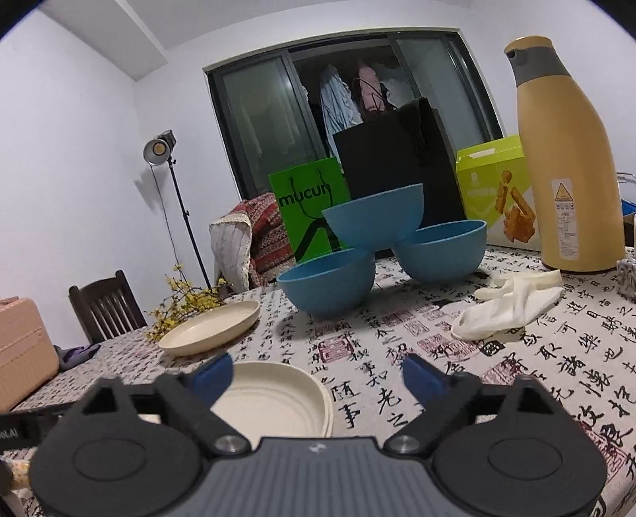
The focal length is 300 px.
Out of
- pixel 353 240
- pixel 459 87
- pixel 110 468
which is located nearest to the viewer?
pixel 110 468

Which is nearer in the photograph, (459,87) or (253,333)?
(253,333)

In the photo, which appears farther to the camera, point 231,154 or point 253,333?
point 231,154

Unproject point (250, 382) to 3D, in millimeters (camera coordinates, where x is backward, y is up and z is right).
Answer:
(-259, -88, -64)

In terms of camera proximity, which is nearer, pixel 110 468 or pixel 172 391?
pixel 110 468

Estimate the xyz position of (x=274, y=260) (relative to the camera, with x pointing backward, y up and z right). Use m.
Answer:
(-1.285, 0.117, -0.196)

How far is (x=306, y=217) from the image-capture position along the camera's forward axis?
0.710 meters

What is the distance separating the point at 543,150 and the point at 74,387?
0.909 metres

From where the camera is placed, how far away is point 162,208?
1.859m

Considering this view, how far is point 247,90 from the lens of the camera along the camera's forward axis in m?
1.978

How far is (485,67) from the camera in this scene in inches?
75.26

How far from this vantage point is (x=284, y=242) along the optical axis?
1.289 m

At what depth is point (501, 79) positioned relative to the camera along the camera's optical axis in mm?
1903

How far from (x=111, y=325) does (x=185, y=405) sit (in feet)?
4.489

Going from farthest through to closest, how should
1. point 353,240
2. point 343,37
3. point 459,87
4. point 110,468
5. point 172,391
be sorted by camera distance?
1. point 459,87
2. point 343,37
3. point 353,240
4. point 172,391
5. point 110,468

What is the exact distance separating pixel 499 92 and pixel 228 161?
101.06 inches

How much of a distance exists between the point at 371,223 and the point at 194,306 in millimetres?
504

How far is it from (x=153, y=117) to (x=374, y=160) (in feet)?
7.039

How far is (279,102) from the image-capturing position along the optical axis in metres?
2.033

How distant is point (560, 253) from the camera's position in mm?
288

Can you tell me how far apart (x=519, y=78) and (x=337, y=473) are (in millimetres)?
461

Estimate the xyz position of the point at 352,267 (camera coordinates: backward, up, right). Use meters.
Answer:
(-0.381, 0.025, 0.043)

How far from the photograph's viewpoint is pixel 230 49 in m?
1.777
